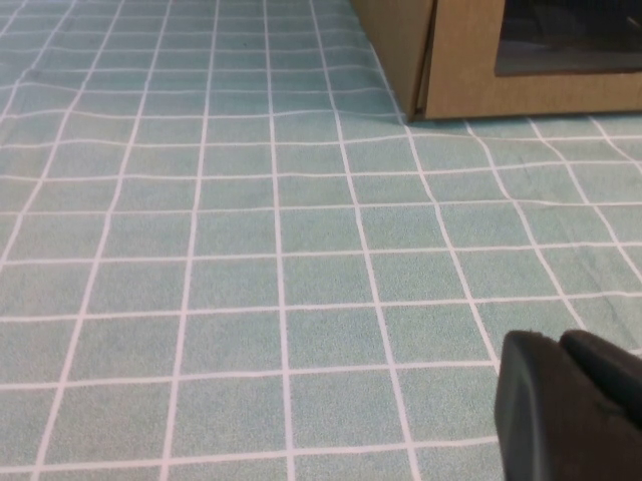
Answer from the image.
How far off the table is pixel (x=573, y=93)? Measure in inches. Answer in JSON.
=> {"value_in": 0.9}
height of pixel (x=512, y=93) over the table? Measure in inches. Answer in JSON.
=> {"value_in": 1.0}
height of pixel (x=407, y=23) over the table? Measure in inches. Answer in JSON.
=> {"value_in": 2.3}
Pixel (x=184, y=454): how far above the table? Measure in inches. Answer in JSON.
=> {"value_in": 0.0}
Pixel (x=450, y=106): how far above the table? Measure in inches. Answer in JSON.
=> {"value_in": 0.7}
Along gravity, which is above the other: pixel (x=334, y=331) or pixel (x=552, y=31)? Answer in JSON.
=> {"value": "pixel (x=552, y=31)"}
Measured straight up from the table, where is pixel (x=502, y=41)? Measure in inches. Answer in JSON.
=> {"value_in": 2.3}
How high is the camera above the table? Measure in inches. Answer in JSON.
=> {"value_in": 8.7}
